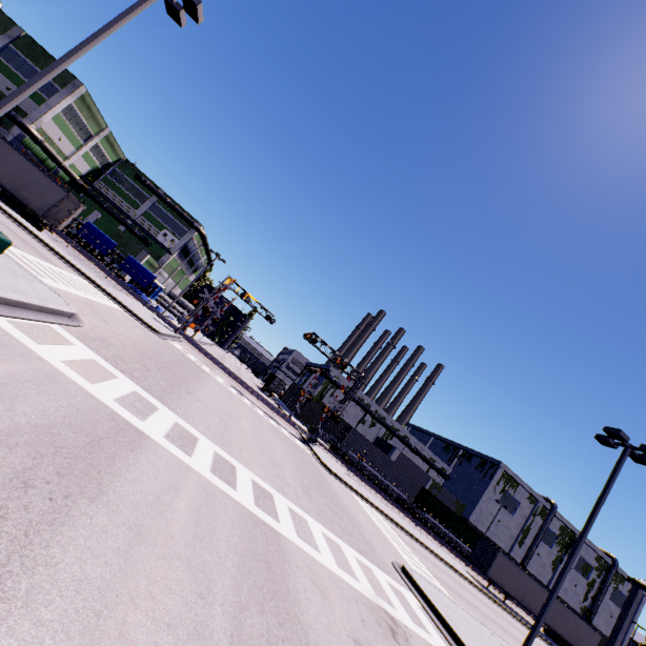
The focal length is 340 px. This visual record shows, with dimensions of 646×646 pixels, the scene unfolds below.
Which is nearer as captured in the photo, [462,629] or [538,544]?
[462,629]

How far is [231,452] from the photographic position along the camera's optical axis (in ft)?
36.1

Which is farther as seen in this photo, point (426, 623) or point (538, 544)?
point (538, 544)

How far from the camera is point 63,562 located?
3310 millimetres

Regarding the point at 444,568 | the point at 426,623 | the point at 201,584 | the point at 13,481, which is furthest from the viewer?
the point at 444,568

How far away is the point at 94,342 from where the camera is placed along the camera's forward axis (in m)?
10.8

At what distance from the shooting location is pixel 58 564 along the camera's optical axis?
10.7 feet

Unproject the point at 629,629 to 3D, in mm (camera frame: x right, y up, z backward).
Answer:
(55077, -55142, -59300)

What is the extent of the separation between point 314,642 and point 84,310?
13.9 meters

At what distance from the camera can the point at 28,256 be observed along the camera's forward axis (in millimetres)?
15368

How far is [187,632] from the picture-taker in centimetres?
361

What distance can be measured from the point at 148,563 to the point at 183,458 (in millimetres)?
3798

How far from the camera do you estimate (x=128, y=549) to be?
4064mm

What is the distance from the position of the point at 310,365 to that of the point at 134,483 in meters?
68.7

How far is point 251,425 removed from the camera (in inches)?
736

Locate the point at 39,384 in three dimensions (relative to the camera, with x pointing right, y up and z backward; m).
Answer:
(-5.02, -1.10, -6.00)

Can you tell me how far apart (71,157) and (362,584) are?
60175 millimetres

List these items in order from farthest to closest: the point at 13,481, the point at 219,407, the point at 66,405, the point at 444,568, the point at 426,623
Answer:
the point at 444,568, the point at 219,407, the point at 426,623, the point at 66,405, the point at 13,481

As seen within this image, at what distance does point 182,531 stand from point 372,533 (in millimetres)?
13995

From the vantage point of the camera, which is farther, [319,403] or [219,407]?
[319,403]

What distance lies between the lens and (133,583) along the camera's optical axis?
3.68m

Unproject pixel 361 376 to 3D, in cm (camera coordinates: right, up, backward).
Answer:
(417, -580, -3627)

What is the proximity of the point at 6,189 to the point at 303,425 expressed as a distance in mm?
41816
